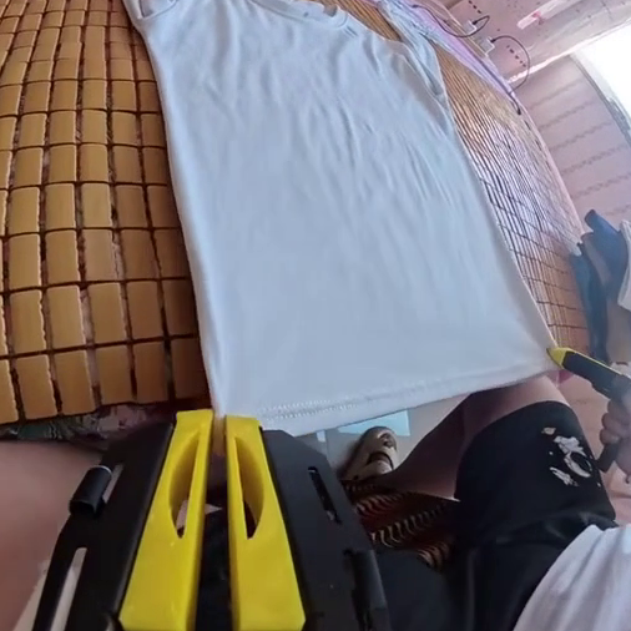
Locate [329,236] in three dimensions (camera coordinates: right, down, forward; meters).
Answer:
(0.014, -0.071, 0.320)

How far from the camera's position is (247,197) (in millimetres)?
284

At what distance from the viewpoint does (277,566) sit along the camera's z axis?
60 millimetres

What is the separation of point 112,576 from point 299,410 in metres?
0.209

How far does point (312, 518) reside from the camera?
2.95 inches

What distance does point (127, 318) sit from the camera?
0.662 ft

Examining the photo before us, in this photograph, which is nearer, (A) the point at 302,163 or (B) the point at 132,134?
(B) the point at 132,134

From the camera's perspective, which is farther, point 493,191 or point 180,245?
point 493,191

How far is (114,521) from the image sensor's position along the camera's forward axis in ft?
0.195

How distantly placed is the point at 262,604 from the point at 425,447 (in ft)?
2.182

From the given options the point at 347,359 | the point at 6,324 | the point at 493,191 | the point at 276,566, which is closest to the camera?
the point at 276,566

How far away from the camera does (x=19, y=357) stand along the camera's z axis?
6.22 inches

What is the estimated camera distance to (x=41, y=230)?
0.610ft

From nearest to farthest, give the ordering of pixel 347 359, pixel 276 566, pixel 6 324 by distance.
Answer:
1. pixel 276 566
2. pixel 6 324
3. pixel 347 359

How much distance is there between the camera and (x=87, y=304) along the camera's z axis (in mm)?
190

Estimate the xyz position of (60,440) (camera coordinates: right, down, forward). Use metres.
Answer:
(-0.168, 0.077, 0.180)

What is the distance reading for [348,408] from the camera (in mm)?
273

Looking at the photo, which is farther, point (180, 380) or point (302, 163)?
point (302, 163)

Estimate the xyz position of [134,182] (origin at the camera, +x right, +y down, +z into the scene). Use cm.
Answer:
(-12.7, -10.7, 23.6)

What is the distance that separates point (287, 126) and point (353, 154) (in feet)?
0.263

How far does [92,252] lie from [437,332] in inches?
12.74

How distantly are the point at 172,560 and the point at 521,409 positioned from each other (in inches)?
22.11

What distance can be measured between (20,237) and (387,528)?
46.6 cm
